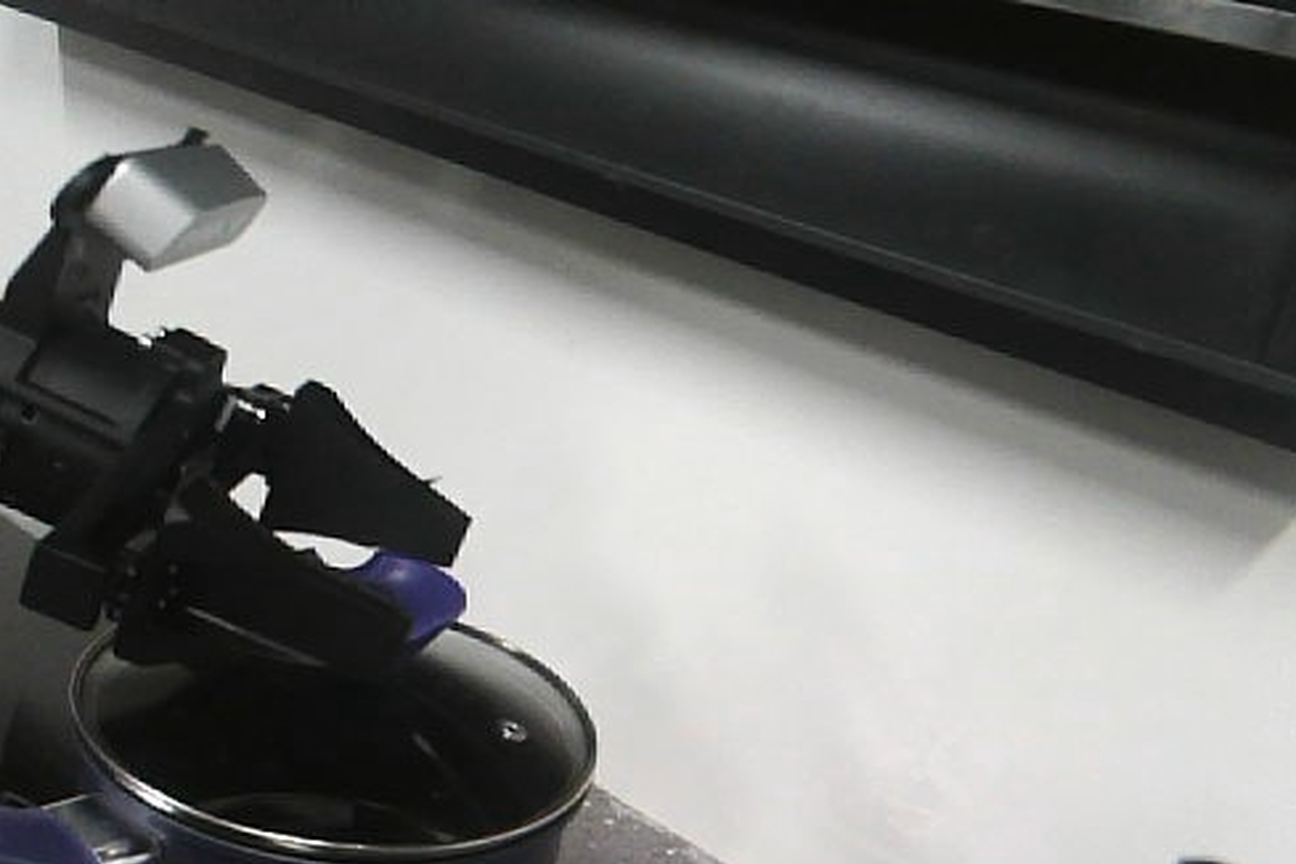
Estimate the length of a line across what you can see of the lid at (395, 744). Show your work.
Actual size ≈ 15.8 cm
Edges: (93, 755), (591, 737)
Size in the image = √((591 - 93)² + (755 - 737)²) = 498 px
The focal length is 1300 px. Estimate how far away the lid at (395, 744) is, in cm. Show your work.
Depth = focal length × actual size / size in the image = 1300 × 15.8 / 498 = 41.2 cm
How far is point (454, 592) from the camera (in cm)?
42.5
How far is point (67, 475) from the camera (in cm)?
35.9
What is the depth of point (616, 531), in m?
0.687
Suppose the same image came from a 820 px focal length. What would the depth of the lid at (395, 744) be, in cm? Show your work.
Depth = focal length × actual size / size in the image = 820 × 15.8 / 498 = 26.0 cm
